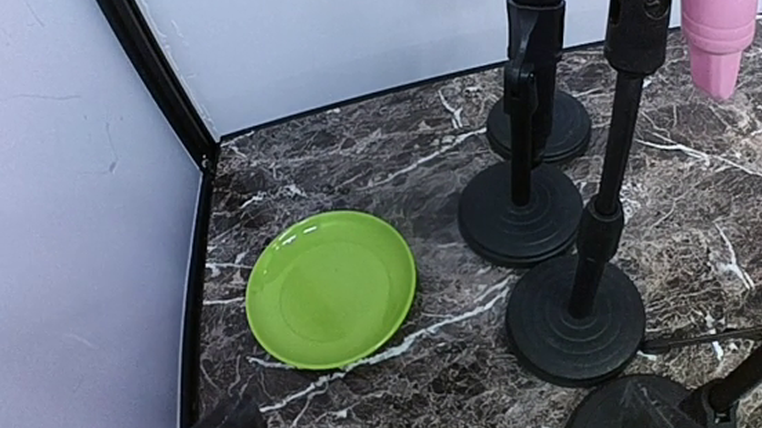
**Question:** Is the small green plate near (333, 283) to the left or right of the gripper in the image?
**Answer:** Left.

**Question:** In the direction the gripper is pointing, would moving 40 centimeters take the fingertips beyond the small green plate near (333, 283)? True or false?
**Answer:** True.

